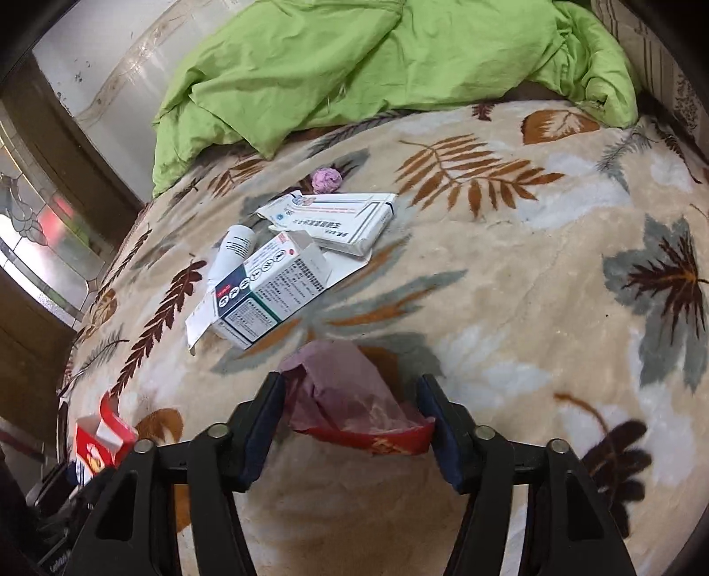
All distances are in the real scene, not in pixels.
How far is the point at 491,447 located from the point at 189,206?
500 millimetres

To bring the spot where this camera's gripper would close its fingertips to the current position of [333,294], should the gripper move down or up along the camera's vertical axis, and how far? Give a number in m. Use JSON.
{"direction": "up", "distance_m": 0.044}

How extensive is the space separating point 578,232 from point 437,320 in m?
0.12

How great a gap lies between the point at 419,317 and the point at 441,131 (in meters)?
0.24

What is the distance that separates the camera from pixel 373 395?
0.09m

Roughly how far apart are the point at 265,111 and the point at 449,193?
0.32m

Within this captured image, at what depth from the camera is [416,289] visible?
6.20 inches

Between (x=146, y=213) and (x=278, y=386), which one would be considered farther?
(x=146, y=213)

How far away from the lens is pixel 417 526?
0.09m

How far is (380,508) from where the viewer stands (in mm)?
98

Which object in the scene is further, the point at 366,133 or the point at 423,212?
the point at 366,133

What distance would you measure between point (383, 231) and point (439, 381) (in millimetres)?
116

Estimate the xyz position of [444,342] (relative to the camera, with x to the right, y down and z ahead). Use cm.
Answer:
(4.9, 1.9, 13.4)

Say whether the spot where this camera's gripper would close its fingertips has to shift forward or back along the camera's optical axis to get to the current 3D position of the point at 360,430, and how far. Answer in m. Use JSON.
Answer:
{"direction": "back", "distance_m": 0.046}

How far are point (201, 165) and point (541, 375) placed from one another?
650 millimetres

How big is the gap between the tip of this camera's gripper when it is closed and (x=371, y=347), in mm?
26

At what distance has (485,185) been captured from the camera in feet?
0.60

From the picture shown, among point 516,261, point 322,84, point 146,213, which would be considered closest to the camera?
point 516,261

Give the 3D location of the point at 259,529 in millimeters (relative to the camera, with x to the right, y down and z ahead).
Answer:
(-49, 122, 105)

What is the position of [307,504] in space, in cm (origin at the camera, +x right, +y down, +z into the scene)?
(-2.1, 10.0, 10.9)

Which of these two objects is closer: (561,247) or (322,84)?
(561,247)

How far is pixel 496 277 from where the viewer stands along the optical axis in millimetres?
140

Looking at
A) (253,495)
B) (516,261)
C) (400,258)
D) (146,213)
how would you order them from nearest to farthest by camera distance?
(253,495) → (516,261) → (400,258) → (146,213)

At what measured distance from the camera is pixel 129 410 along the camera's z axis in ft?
0.61

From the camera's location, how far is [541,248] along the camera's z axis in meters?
0.14

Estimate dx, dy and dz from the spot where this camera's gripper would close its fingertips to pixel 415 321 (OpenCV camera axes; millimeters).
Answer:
(35, -28, 17)

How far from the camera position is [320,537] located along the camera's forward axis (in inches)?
3.77
